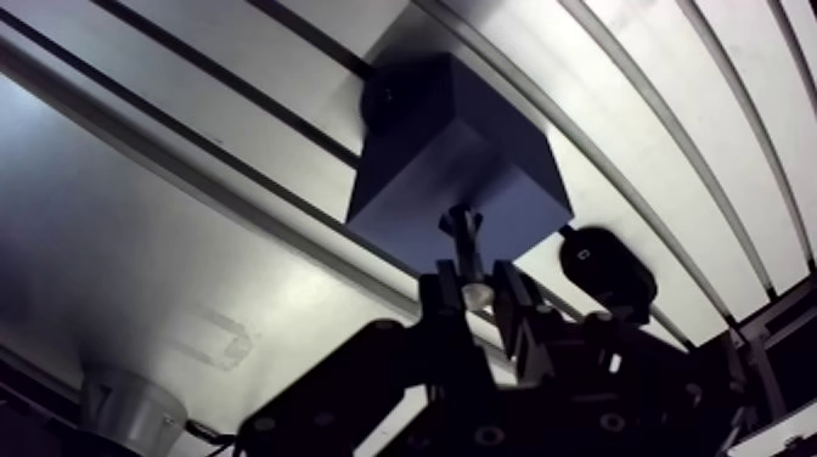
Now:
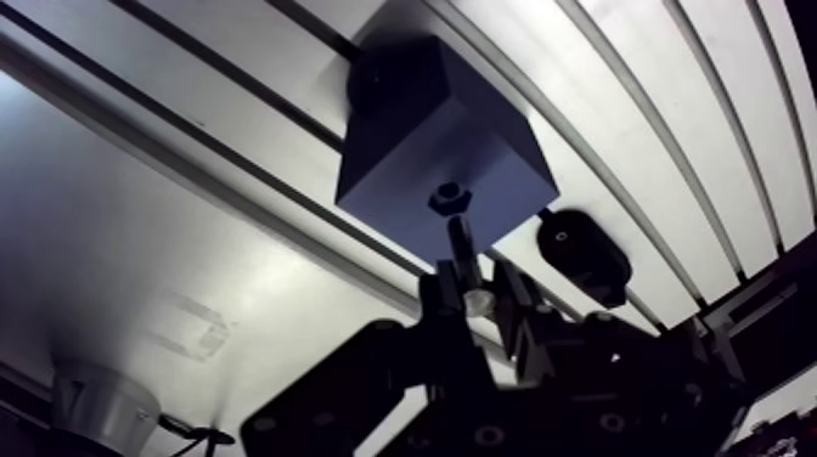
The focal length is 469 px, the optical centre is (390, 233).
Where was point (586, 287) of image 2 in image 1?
[609, 306]
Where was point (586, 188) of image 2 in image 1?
[609, 206]
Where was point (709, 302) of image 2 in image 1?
[738, 319]
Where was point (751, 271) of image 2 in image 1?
[782, 288]
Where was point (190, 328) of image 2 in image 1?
[214, 339]
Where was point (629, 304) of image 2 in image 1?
[654, 321]
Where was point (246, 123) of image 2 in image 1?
[263, 141]
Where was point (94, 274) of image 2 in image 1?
[119, 284]
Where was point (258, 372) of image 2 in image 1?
[282, 383]
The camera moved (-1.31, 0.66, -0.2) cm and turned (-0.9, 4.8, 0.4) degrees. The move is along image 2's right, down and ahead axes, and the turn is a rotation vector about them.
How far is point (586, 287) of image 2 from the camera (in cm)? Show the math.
Match in image 1: (609, 306)
Lens distortion: too large to triangulate
Estimated depth ≈ 30.7 cm
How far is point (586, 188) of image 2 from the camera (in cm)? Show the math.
Match in image 1: (609, 206)
Lens distortion: too large to triangulate
Estimated depth ≈ 28.9 cm
